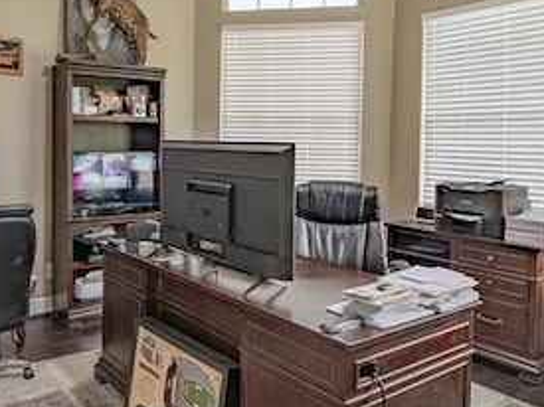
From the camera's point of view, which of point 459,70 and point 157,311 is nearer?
point 157,311

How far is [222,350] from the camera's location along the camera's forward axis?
218 centimetres

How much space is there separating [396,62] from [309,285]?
3.02 m

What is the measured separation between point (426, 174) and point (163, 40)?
256 cm

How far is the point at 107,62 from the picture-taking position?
12.7ft

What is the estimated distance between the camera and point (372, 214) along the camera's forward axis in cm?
291

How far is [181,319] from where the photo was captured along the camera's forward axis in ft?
7.79

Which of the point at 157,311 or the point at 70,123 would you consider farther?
the point at 70,123

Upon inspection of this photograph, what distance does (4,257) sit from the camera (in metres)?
2.53

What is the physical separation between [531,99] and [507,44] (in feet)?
1.43

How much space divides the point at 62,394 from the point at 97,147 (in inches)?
84.3

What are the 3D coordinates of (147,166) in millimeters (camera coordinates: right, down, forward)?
(-1098, -323, 4313)

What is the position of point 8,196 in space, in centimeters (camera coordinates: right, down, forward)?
(-205, -5, 370)

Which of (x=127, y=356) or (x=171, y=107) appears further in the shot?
(x=171, y=107)

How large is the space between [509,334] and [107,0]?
3.66 m

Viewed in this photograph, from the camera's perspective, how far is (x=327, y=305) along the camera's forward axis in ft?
6.42

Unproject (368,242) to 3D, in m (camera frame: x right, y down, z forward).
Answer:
(0.47, 0.19, 2.91)

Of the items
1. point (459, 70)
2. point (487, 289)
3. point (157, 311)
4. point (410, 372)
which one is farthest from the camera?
point (459, 70)

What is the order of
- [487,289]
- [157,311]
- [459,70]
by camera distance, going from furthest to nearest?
[459,70] > [487,289] > [157,311]

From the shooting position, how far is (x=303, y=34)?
184 inches

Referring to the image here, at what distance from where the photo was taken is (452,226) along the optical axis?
3783 millimetres

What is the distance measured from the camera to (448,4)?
169 inches

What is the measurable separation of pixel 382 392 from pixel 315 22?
11.8 ft
